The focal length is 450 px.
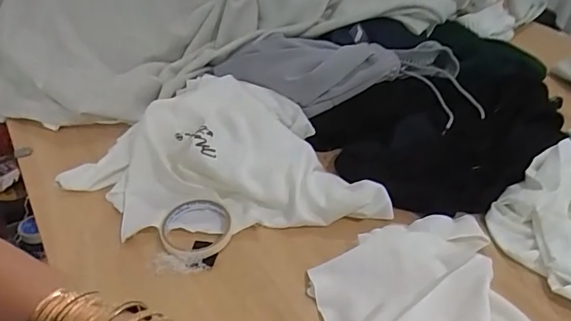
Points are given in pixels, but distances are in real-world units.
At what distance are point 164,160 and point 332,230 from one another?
0.240m

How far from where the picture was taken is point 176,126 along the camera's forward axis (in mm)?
608

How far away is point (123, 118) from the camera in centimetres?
72.2

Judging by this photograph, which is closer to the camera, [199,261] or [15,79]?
[199,261]

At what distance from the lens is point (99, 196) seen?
0.608 metres

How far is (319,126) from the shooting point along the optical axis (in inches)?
27.02

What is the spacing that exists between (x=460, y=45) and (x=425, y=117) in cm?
16.6

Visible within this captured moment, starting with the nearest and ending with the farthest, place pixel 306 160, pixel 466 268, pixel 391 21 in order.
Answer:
1. pixel 466 268
2. pixel 306 160
3. pixel 391 21

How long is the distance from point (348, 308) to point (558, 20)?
5.385 ft

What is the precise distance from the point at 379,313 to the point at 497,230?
0.719ft

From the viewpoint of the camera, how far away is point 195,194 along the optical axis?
606 millimetres

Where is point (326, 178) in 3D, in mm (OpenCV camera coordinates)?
(55, 24, 607)

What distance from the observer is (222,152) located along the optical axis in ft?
1.945

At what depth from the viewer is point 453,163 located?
60.8 cm

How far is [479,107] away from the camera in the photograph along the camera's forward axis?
27.47 inches

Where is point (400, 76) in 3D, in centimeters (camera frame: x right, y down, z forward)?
(17.8, -13.1, 70.1)

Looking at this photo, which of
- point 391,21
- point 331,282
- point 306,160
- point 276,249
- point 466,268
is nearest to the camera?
point 466,268

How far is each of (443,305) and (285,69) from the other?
400mm

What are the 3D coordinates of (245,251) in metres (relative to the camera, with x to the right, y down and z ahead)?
(-0.048, 0.109, 0.539)

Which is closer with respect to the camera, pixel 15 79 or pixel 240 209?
pixel 240 209

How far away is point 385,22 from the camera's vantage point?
0.763 m

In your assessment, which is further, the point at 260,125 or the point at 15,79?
the point at 15,79

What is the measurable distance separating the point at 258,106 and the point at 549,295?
43.9 cm
